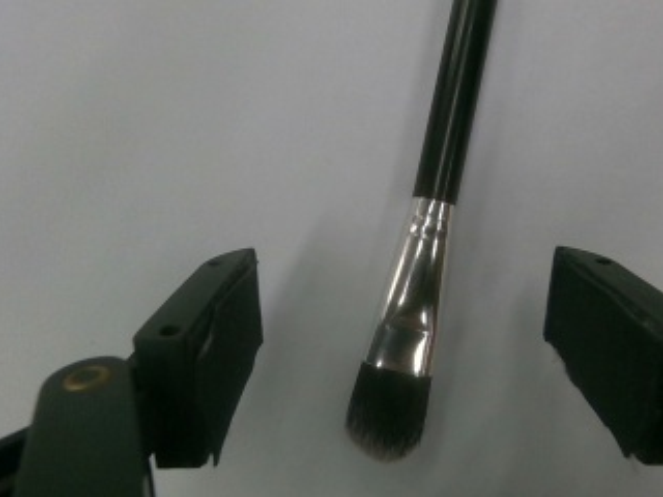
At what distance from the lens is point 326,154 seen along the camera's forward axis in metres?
0.128

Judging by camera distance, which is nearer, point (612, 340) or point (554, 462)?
point (612, 340)

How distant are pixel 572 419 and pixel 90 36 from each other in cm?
17.7

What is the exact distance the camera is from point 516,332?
122 millimetres

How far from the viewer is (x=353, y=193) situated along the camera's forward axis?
12.7cm

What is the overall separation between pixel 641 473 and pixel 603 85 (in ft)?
0.356

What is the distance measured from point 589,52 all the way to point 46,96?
15.8cm

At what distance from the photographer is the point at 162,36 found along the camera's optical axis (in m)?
0.134

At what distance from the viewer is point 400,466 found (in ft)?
0.407

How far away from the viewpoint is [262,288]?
12.9cm

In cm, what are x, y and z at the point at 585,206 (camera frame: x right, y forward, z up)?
(7.1, 12.1, 1.2)

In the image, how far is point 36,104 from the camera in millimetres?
137

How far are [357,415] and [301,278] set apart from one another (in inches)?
1.57

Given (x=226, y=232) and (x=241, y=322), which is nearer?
(x=241, y=322)

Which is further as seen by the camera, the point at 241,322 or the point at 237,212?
the point at 237,212

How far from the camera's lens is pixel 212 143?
132 mm

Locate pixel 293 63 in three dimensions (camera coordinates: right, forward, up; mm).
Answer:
(-11, 130, 54)
